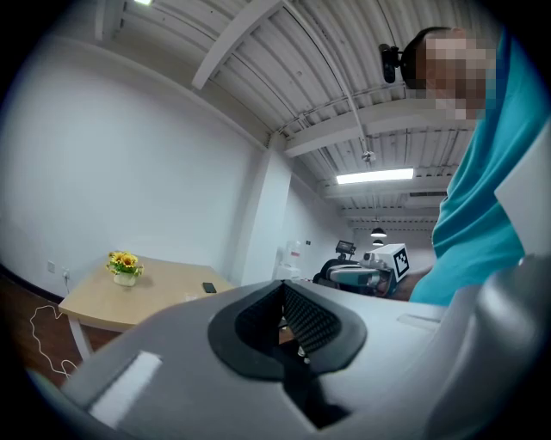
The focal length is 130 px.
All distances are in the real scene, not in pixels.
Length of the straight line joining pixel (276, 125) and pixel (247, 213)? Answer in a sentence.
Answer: In the real scene, pixel (276, 125) and pixel (247, 213) are separated by 1.52 m, point to point.
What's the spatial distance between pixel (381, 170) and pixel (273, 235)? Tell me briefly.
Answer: The straight-line distance between pixel (381, 170) and pixel (273, 235) is 1.82 m.
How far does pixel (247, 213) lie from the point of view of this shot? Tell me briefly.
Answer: Pixel (247, 213) sits 1.73 m from the camera.
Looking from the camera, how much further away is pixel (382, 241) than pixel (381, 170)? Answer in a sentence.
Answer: Along the optical axis, pixel (382, 241) is offset behind pixel (381, 170) by 2.77 m.
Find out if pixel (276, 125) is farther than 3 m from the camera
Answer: no
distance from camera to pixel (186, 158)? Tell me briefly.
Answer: From the lens, pixel (186, 158) is about 1.18 m away.
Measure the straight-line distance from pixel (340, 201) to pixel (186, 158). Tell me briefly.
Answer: Straight-line distance, pixel (340, 201) to pixel (186, 158): 4.35 m.
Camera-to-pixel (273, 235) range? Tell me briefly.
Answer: Pixel (273, 235) lies at roughly 1.82 m from the camera.
